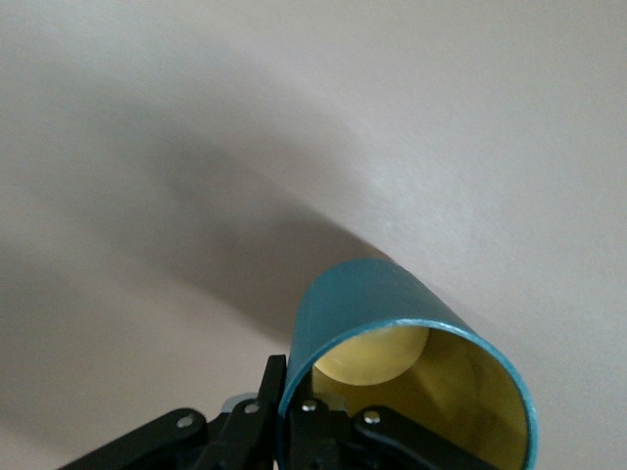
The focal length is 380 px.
direct distance the teal cup at pixel (411, 376)–point (237, 314):
10 cm
point (488, 193) observed depth:
20 cm
